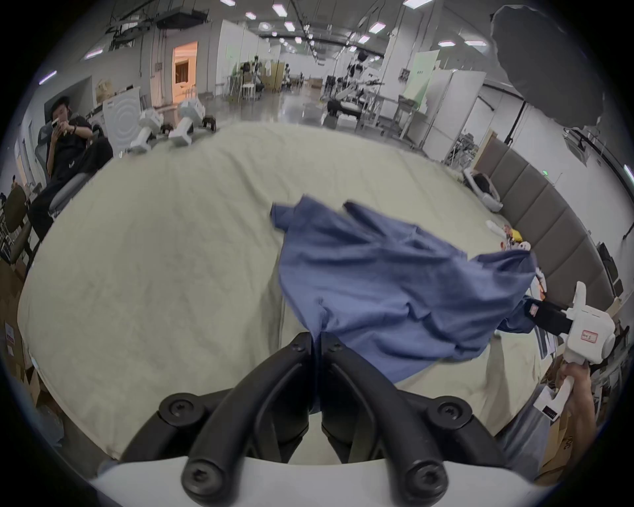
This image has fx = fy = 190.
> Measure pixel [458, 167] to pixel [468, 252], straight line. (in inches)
158.0
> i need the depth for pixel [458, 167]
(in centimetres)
290.8
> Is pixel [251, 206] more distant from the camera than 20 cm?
yep
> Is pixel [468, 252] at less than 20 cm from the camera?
nope
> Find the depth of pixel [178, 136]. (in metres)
0.461
